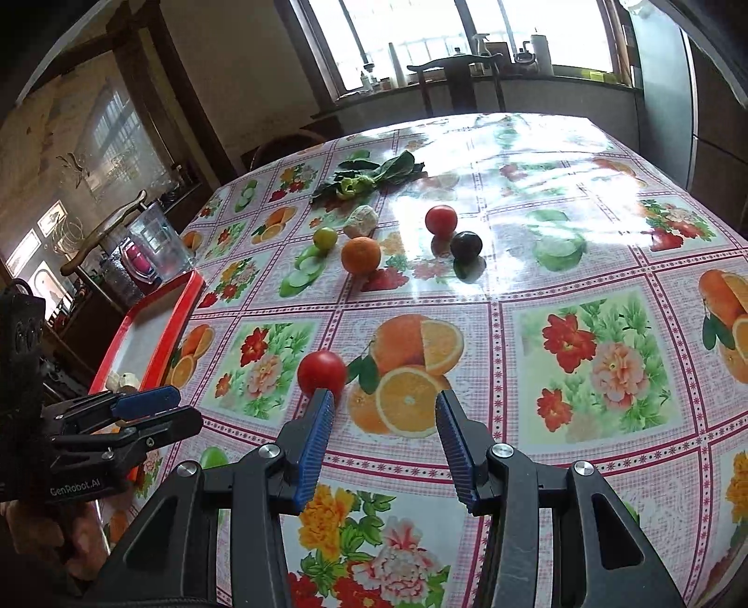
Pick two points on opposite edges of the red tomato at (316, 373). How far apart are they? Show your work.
Physical size ~ 3.2 cm
Edges: (297, 370), (347, 378)
Apparent size = sqrt((347 - 297)**2 + (378 - 370)**2) = 51 px
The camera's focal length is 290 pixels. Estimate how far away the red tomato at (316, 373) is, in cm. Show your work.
Distance from the camera = focal length * physical size / apparent size = 290 * 3.2 / 51 = 18.2 cm
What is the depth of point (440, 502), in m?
0.123
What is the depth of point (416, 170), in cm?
34.8
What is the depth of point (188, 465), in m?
0.064
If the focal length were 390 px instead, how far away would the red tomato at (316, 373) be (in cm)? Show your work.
Distance from the camera = focal length * physical size / apparent size = 390 * 3.2 / 51 = 24.5 cm
